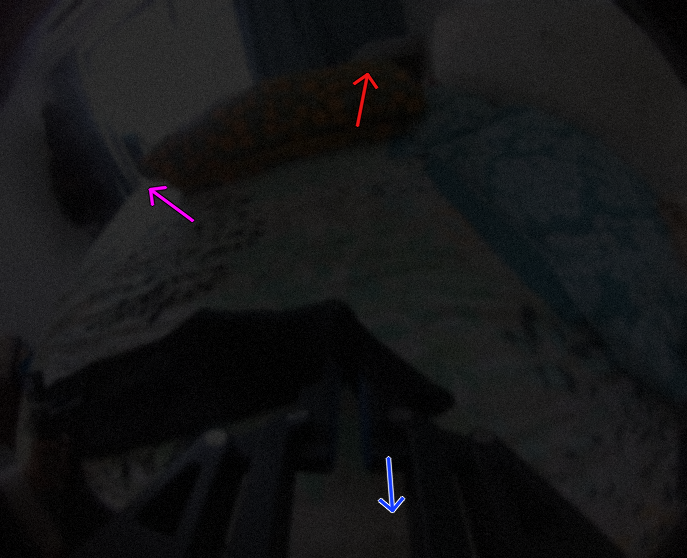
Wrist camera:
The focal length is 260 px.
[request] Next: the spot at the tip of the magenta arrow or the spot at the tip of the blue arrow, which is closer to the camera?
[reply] the spot at the tip of the blue arrow
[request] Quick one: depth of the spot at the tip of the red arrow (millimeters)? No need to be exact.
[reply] 589 millimeters
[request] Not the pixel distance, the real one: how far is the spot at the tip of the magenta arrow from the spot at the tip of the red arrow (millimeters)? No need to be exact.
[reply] 1224 millimeters
